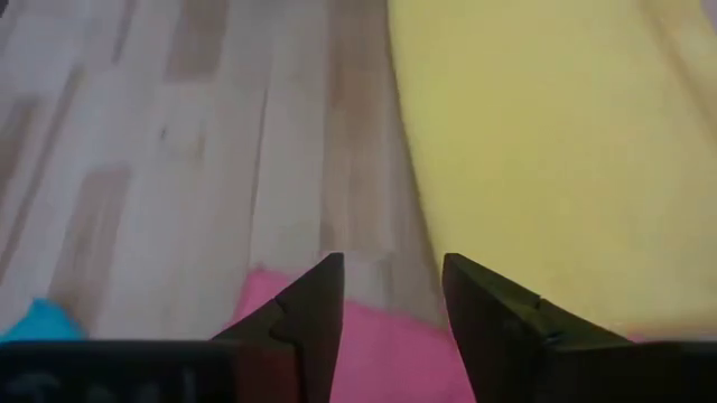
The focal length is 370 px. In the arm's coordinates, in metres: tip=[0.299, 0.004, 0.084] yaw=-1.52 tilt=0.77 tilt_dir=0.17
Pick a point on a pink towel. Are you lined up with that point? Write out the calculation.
Pink towel: at (399, 365)
Going straight down, the gripper lands at: (399, 308)
Offset right in the picture: about -0.001 m
Offset up in the picture: about -0.029 m
Picture right, in the arm's axes = (cos(yaw), sin(yaw)) = (cos(-1.52), sin(-1.52)) = (0.051, -0.999)
Picture up, in the arm's axes = (-sin(yaw), cos(yaw)) = (0.999, 0.051)
Move = offset right * picture right + offset up * picture up = -0.001 * (0.051, -0.999) + (-0.029) * (0.999, 0.051) = (-0.029, 0.000) m
Target = tip + move = (0.299, 0.004) + (-0.029, 0.000) = (0.270, 0.004) m
Length of the move = sqrt((-0.029)^2 + 0.000^2) = 0.029 m
Lined up (within 0.02 m)? 0.029 >= 0.02, so no
